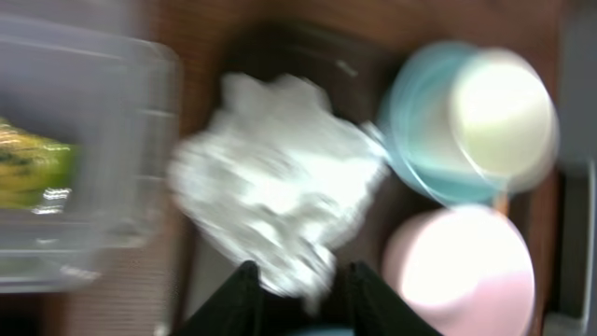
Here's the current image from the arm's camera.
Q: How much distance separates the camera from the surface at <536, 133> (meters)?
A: 0.187
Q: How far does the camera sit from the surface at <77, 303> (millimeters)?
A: 197
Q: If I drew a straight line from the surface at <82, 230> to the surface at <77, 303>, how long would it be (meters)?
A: 0.048
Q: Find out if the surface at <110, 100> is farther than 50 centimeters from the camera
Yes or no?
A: No
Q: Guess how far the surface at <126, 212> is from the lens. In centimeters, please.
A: 20.6
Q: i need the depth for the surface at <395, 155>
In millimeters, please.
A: 221
